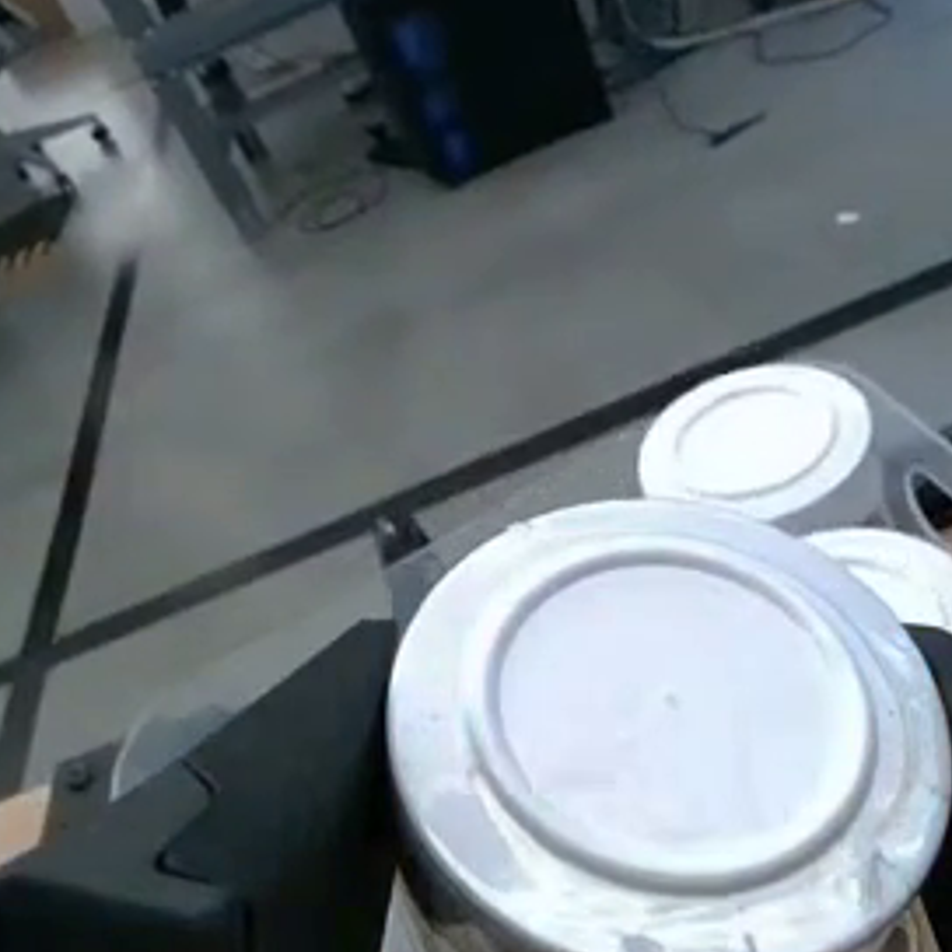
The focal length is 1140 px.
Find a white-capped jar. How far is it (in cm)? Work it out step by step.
Position in the image: (670, 722)
Edges: (405, 811), (942, 736)
Span in pixels = sqrt((942 - 405)^2 + (811 - 736)^2) = 542 px
True span: about 4.1 cm
Distance = focal length * true span / span in pixels = 1140 * 4.1 / 542 = 8.6 cm
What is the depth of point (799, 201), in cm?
203.8
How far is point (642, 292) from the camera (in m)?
2.024
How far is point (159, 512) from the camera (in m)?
2.126
